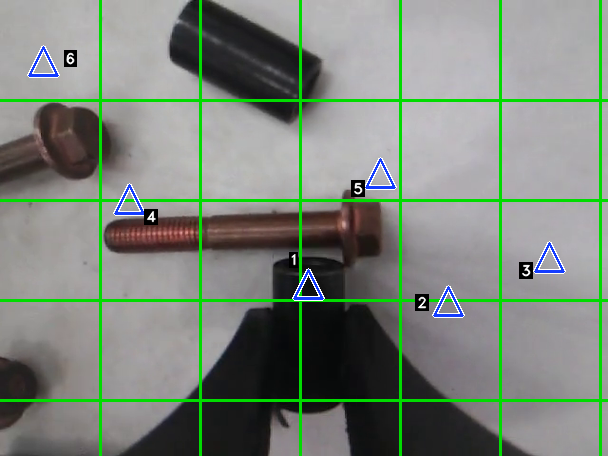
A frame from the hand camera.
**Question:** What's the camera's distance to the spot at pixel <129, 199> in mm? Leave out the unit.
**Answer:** 151

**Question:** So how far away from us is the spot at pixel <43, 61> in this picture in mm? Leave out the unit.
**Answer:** 148

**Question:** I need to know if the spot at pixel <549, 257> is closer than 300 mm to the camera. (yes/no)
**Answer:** Yes

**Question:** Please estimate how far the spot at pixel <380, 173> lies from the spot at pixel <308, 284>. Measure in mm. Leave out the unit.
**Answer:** 54

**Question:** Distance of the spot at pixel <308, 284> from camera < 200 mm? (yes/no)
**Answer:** Yes

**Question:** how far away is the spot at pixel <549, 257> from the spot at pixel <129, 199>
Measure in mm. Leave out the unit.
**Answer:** 134

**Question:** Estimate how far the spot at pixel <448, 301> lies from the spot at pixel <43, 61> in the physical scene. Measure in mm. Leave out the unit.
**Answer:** 149

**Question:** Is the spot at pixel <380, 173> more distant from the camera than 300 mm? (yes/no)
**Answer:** No

